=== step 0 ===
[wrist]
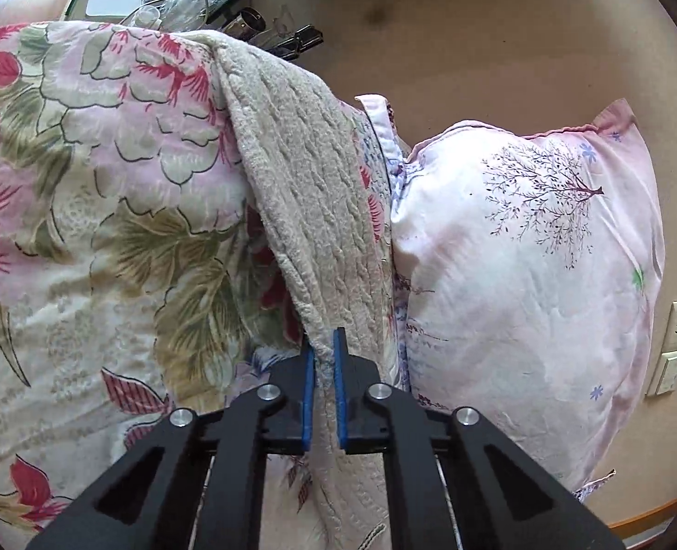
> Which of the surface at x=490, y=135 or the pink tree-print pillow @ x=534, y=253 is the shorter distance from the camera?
pink tree-print pillow @ x=534, y=253
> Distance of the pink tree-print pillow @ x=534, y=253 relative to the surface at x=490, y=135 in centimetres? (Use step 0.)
10.3
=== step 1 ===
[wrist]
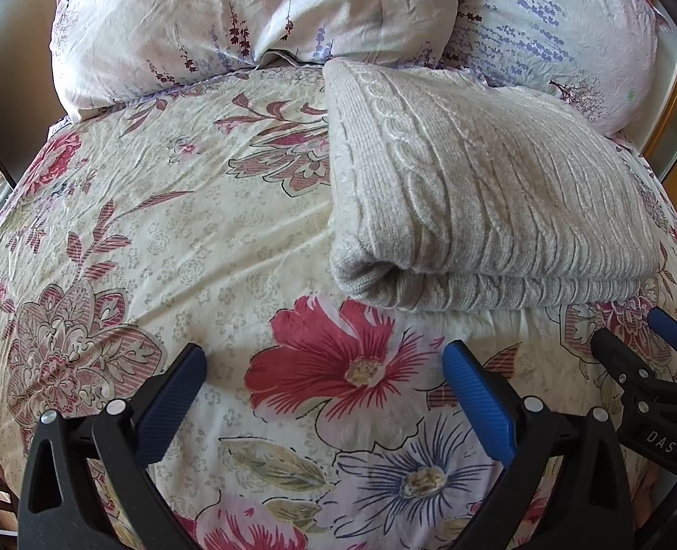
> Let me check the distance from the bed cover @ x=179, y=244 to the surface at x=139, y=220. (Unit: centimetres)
4.1
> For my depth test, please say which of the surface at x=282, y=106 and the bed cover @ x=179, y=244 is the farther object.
surface at x=282, y=106
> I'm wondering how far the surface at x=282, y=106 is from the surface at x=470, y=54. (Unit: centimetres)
24.2
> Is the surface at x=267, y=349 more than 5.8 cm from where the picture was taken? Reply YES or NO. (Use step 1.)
YES.
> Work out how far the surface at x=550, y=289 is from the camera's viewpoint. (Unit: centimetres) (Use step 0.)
15.0
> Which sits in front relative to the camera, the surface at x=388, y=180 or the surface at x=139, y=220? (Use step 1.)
surface at x=388, y=180
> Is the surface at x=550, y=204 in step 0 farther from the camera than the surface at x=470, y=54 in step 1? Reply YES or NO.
NO.
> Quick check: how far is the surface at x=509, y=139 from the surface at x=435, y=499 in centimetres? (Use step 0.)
23.9
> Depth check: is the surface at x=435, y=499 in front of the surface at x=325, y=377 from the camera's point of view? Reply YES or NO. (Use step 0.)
YES.
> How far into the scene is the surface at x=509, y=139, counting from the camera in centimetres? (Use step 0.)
18.0
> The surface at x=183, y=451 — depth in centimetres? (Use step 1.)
8.5
